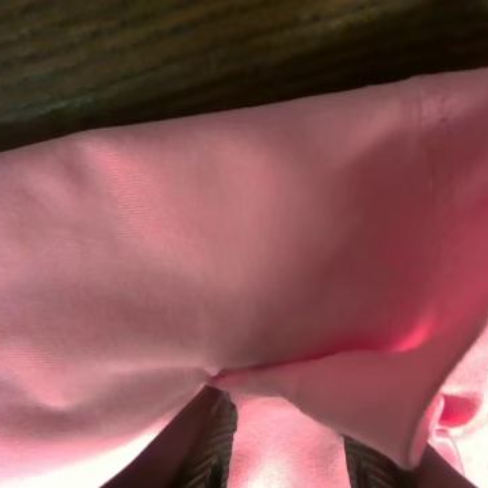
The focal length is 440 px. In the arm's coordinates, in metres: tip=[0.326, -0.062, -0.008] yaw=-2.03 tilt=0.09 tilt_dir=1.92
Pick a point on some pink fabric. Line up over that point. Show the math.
Pink fabric: pixel (293, 244)
Spot straight below the gripper: (286, 401)
Gap right in the picture ≈ 0.002 m
Gap up in the picture ≈ 0.039 m
Picture right, in the arm's axes = (cos(yaw), sin(yaw)) = (cos(-2.03), sin(-2.03)) = (-0.443, -0.896)
Picture up, in the arm's axes = (-sin(yaw), cos(yaw)) = (0.896, -0.443)
Move = gap right × picture right + gap up × picture up = 0.002 × (-0.443, -0.896) + 0.039 × (0.896, -0.443) = (0.034, -0.019) m
New position = tip + move = (0.326, -0.062) + (0.034, -0.019) = (0.360, -0.081) m
Length of the move = √(0.034² + (-0.019)²) = 0.039 m
Lined up before the move (within 0.02 m)? 0.039 ≥ 0.02, so no
